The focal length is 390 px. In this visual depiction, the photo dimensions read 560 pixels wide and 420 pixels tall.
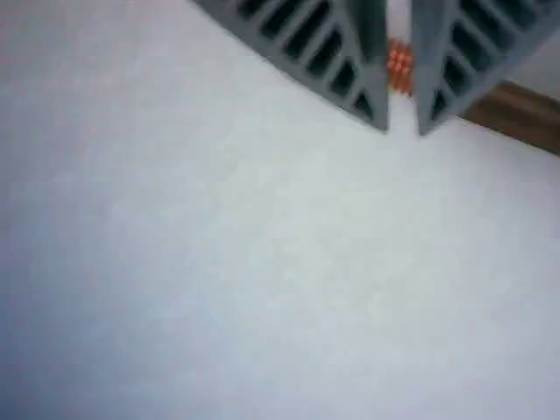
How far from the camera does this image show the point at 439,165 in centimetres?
19.4

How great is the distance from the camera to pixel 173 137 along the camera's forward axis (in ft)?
0.686

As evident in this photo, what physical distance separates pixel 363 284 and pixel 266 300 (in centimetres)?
4.2

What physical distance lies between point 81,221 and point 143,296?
50 mm

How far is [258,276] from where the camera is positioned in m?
0.174

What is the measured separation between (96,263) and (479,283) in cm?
16.9

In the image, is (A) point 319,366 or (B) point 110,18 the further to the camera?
(B) point 110,18

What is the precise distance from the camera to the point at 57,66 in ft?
0.762

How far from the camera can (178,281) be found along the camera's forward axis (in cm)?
17.5

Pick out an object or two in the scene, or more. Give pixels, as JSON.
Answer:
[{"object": "copper-coloured threaded bolt", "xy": [399, 66]}]

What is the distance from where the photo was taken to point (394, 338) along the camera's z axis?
0.527 ft

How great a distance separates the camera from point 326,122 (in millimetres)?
208

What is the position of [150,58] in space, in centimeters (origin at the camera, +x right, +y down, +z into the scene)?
(-7.6, -8.9, 23.4)

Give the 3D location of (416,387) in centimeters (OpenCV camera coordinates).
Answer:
(5.2, 6.8, 15.2)

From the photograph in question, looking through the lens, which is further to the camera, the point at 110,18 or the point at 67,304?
the point at 110,18

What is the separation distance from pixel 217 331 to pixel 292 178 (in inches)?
3.13

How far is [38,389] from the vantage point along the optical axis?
0.519ft

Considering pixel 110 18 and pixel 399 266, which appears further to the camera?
pixel 110 18
